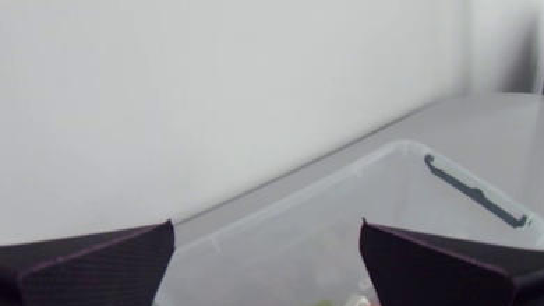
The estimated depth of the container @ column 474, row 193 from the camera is 23.7 centimeters.
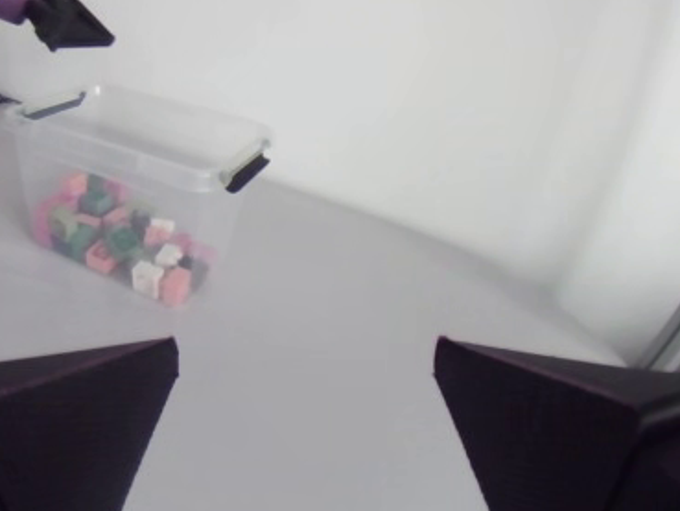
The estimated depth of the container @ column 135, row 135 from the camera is 49.5 centimeters.
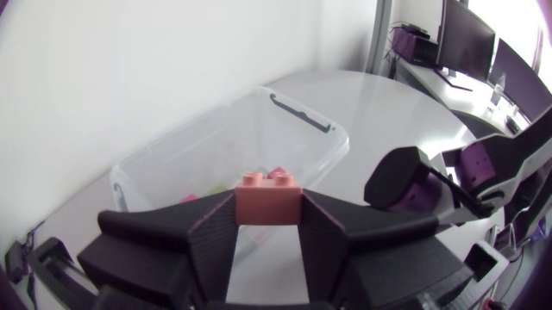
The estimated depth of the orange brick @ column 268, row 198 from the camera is 8.9 centimeters.
